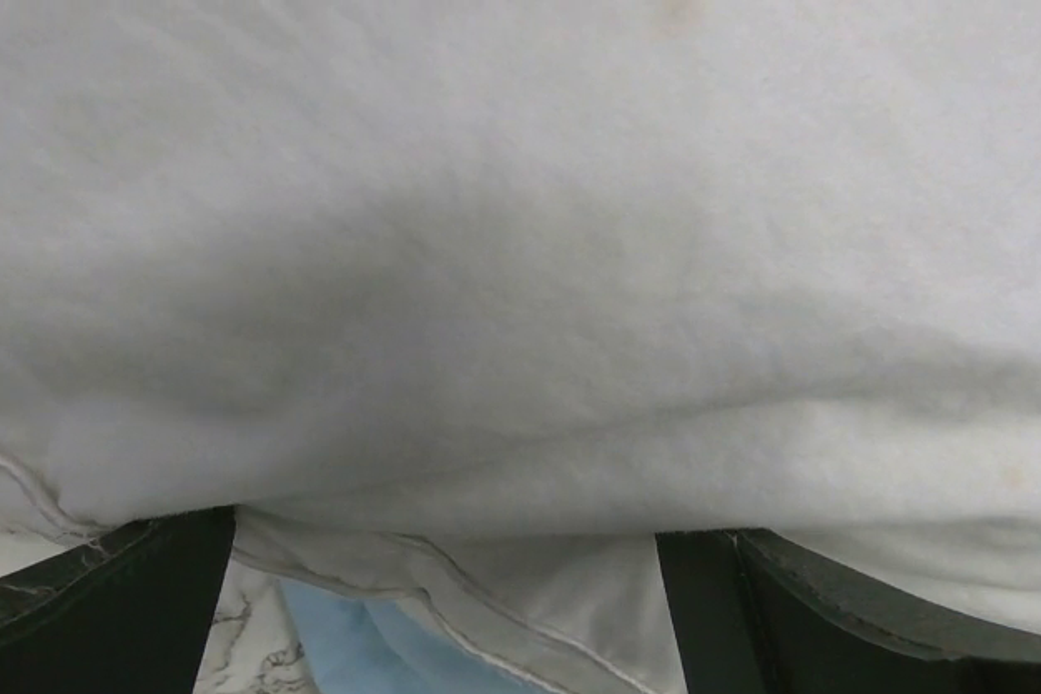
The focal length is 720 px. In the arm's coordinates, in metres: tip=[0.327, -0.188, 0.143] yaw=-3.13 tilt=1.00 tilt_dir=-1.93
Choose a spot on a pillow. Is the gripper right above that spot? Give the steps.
Pillow: at (469, 250)
Going straight down, the gripper lands at: (447, 498)
Gap right in the picture ≈ -0.020 m (measured parallel to the ground, though from here the point appears right of the landing spot)
Gap up in the picture ≈ 0.040 m
Picture right, in the arm's axes = (cos(yaw), sin(yaw)) = (cos(-3.13), sin(-3.13)) = (-1.000, -0.012)
Picture up, in the arm's axes = (-sin(yaw), cos(yaw)) = (0.012, -1.000)
Move = gap right × picture right + gap up × picture up = -0.020 × (-1.000, -0.012) + 0.040 × (0.012, -1.000) = (0.020, -0.040) m
Goal = tip + move = (0.327, -0.188) + (0.020, -0.040) = (0.347, -0.228) m
Distance to move = √(0.020² + (-0.040)²) = 0.045 m
Lined up (within 0.02 m)? 0.045 ≥ 0.02, so no
